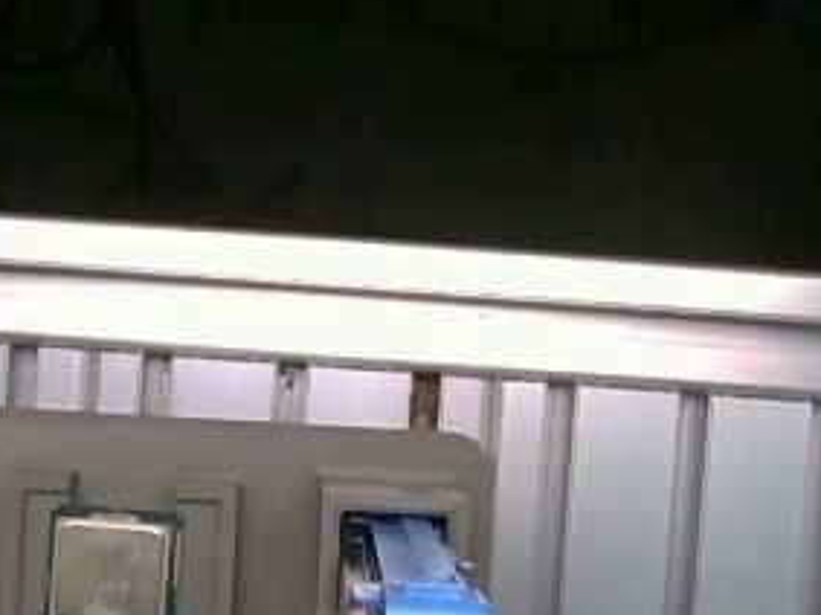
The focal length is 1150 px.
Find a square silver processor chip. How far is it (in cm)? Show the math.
Location: (111, 558)
Edges: (49, 571), (176, 581)
Size in the image = √((176 - 49)² + (581 - 571)²) = 127 px
True size ≈ 3.5 cm
Distance from the camera = focal length × true size / size in the image = 1150 × 3.5 / 127 = 31.7 cm
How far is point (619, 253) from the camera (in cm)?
117.4
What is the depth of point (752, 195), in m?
1.17
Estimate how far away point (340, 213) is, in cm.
116.7
